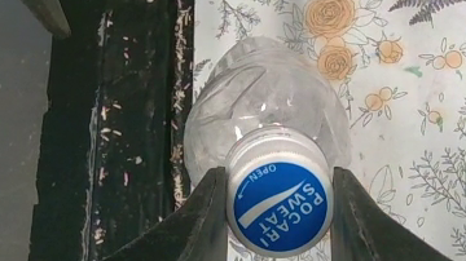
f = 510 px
Turn the image a quarter turn anticlockwise: which of the bottle at (x=246, y=100) or the cap at (x=278, y=207) is then nearer the right-hand edge?
the cap
Looking from the bottom of the picture upward, is the cap at (x=278, y=207) seen earlier than the bottle at (x=246, y=100)?
yes
